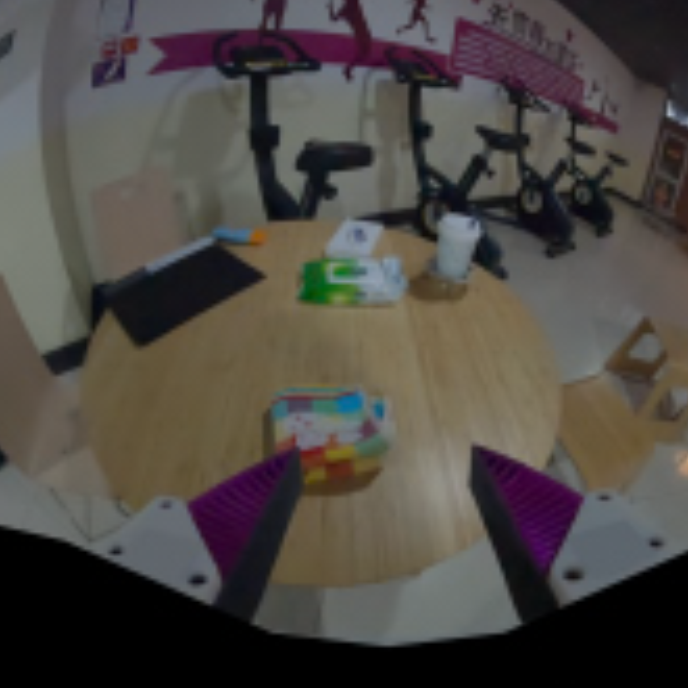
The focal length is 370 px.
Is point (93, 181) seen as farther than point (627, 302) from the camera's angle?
No

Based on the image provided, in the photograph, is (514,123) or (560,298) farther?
(514,123)

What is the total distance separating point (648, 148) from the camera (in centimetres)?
425.6

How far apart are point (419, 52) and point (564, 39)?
95.37 inches

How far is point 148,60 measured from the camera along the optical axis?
4.089ft

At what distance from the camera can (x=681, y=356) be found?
1141 mm

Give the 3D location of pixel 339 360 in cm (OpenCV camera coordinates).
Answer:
(-0.7, 2.7, 59.6)

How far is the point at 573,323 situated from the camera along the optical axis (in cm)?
217.5

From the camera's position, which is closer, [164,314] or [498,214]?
[164,314]

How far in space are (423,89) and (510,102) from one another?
0.980 meters

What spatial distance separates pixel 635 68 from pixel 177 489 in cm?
747.1

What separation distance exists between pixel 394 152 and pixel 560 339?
1859 millimetres

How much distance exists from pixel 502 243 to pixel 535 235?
1.871ft

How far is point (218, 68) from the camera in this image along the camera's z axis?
1.235 m

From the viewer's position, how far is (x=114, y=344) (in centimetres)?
58.3

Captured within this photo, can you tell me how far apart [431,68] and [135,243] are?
225.8 cm

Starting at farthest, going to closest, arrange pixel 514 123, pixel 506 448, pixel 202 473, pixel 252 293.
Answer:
pixel 514 123 → pixel 252 293 → pixel 506 448 → pixel 202 473

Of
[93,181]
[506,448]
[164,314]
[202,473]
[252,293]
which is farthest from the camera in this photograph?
[93,181]

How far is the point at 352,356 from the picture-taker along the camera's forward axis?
0.606 metres

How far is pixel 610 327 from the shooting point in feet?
7.088

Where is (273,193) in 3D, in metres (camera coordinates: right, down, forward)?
(-0.362, -0.722, 1.658)

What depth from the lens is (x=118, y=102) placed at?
132.2 cm

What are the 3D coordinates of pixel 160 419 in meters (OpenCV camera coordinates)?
(-0.272, 0.113, 0.481)
